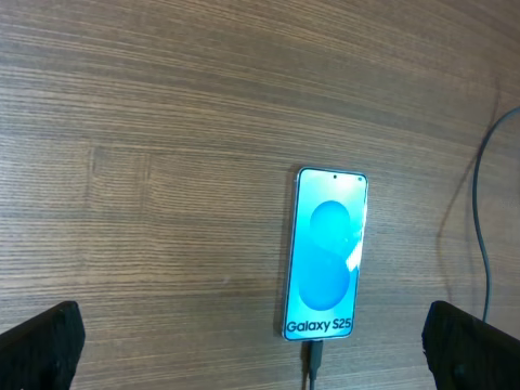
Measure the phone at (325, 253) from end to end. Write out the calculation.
Physical size ≈ 14.6 cm
Opposite edges: (317, 340), (334, 170)
Apparent size = sqrt((334 - 317)^2 + (340 - 170)^2) = 171 px
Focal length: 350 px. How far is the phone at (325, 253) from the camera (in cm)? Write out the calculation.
Depth = focal length * physical size / apparent size = 350 * 14.6 / 171 = 29.9 cm
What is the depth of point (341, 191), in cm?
30.4
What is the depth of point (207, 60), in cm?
26.4
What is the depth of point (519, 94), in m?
0.403
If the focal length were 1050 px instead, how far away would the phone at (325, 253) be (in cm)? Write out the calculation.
Depth = focal length * physical size / apparent size = 1050 * 14.6 / 171 = 89.6 cm
